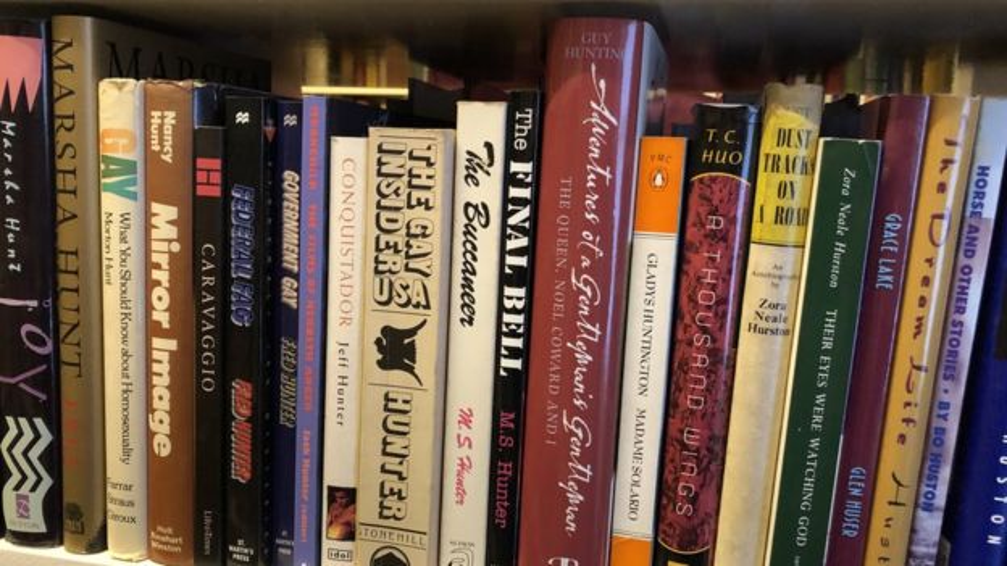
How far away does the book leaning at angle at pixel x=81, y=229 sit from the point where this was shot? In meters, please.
around 0.523 m
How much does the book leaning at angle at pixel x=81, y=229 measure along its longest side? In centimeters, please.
around 23.5 cm
